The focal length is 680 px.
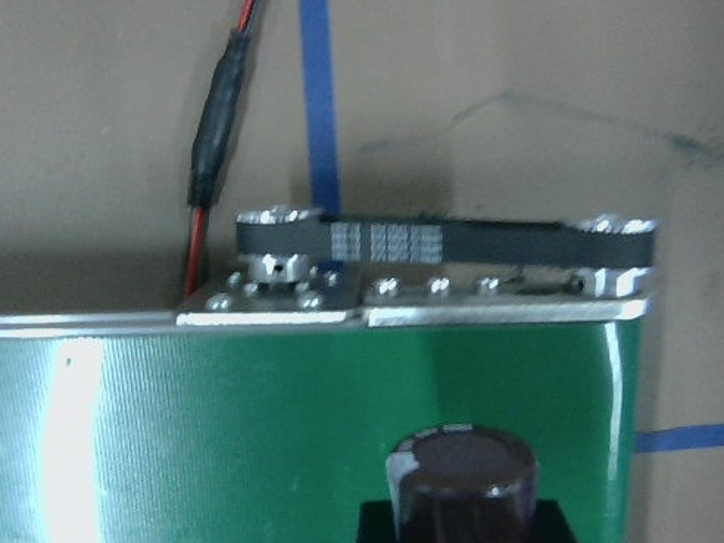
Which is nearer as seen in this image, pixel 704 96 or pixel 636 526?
pixel 704 96

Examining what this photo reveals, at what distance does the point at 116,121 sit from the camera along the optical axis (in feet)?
0.765

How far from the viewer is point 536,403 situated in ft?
0.586

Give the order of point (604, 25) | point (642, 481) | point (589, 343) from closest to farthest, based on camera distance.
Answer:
point (589, 343)
point (604, 25)
point (642, 481)

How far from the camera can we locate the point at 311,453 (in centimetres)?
18.3

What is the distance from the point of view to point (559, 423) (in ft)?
0.590

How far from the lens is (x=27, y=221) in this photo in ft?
0.785

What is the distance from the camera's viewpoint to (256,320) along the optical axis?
175mm

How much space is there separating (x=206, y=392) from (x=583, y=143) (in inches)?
5.86

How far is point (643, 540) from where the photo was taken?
261 millimetres

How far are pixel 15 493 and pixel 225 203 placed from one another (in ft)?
0.350

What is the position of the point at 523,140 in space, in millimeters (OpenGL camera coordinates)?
(56, 45, -232)

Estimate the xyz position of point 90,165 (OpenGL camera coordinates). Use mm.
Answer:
(-91, 35, -236)

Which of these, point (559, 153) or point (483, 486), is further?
point (559, 153)

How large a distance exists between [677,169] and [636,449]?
0.107 meters

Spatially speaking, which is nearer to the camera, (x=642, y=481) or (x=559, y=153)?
(x=559, y=153)

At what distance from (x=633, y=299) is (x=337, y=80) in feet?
0.395

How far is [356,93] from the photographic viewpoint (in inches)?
9.07

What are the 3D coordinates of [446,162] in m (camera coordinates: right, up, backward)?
(0.029, 0.038, -0.234)

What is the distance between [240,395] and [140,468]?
0.035 meters

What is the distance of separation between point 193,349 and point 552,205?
0.132 metres

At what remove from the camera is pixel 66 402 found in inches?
7.22

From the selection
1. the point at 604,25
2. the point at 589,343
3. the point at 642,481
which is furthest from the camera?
the point at 642,481
